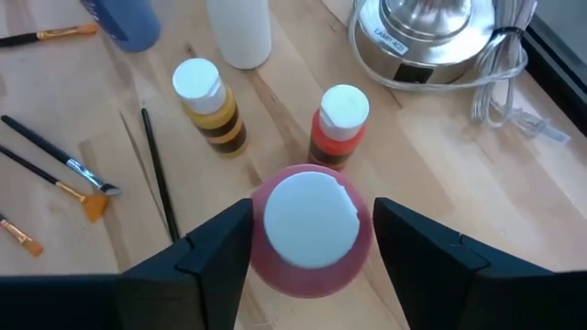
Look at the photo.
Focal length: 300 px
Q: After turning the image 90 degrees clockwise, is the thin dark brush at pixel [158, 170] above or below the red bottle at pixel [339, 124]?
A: above
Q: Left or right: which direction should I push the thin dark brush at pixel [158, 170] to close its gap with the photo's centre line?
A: right
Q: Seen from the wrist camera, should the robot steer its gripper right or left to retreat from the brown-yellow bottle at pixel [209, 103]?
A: right
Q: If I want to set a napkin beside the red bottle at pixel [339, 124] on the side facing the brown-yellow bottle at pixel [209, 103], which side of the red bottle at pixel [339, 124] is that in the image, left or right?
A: left
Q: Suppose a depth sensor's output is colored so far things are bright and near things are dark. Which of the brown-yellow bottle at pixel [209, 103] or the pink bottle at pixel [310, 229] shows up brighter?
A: the brown-yellow bottle
